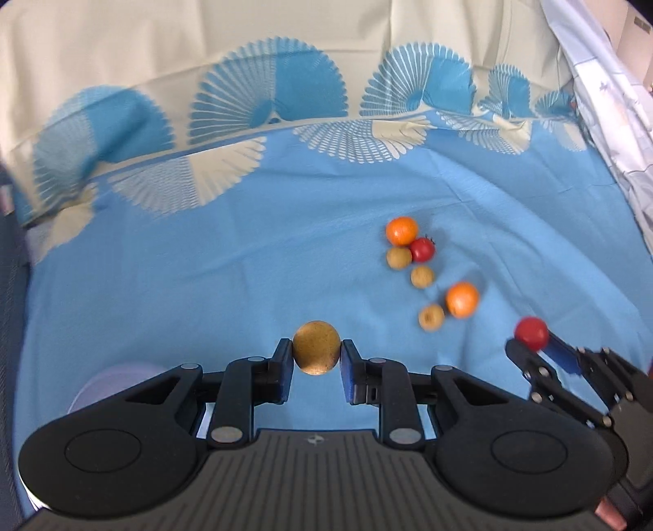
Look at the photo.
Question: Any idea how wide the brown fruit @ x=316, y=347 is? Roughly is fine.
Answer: 21 millimetres

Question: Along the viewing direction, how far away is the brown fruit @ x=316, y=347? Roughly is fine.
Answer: 129 millimetres from the camera.

